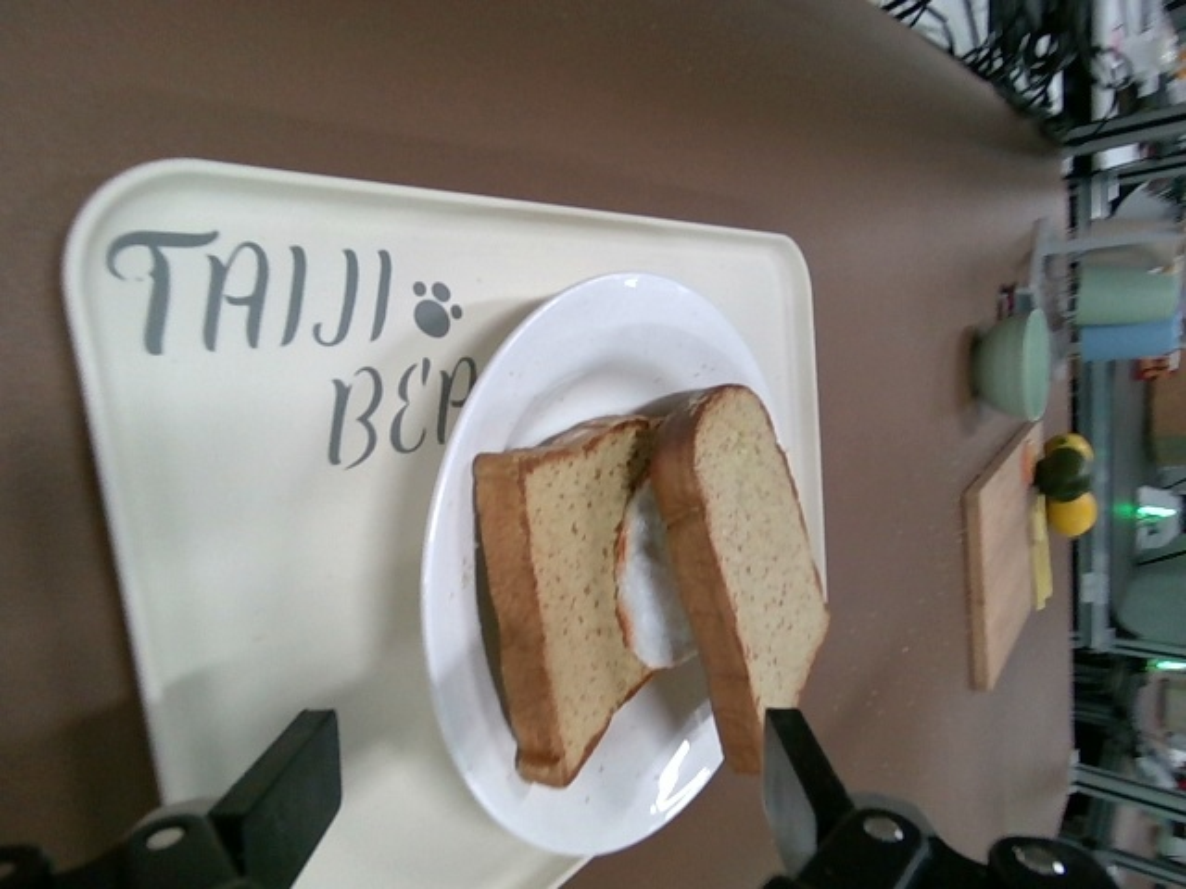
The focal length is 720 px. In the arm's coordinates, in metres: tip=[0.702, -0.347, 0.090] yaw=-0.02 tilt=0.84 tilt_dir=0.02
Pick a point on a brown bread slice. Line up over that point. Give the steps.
Brown bread slice: at (751, 591)
Going straight down, the gripper lands at: (350, 643)
Gap right in the image ≈ 0.133 m
Gap up in the image ≈ 0.000 m
Image right, in the arm's axes = (cos(yaw), sin(yaw)) = (cos(-0.02), sin(-0.02)) = (1.000, -0.020)
Image up, in the arm's axes = (-sin(yaw), cos(yaw)) = (0.020, 1.000)
Move = gap right * image right + gap up * image up = 0.133 * (1.000, -0.020) + 0.000 * (0.020, 1.000) = (0.133, -0.003) m
New position = tip + move = (0.702, -0.347) + (0.133, -0.003) = (0.835, -0.350) m
Length of the move = sqrt(0.133^2 + (-0.003)^2) = 0.133 m
Lined up before moving (within 0.02 m)? 0.133 >= 0.02, so no
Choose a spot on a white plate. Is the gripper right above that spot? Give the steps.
White plate: at (623, 341)
Going straight down, the gripper lands at: (350, 643)
Gap right in the image ≈ 0.112 m
Gap up in the image ≈ 0.098 m
Image right, in the arm's axes = (cos(yaw), sin(yaw)) = (cos(-0.02), sin(-0.02)) = (1.000, -0.020)
Image up, in the arm's axes = (-sin(yaw), cos(yaw)) = (0.020, 1.000)
Move = gap right * image right + gap up * image up = 0.112 * (1.000, -0.020) + 0.098 * (0.020, 1.000) = (0.114, 0.096) m
New position = tip + move = (0.702, -0.347) + (0.114, 0.096) = (0.816, -0.251) m
Length of the move = sqrt(0.114^2 + 0.096^2) = 0.149 m
Lined up (within 0.02 m)? 0.149 >= 0.02, so no
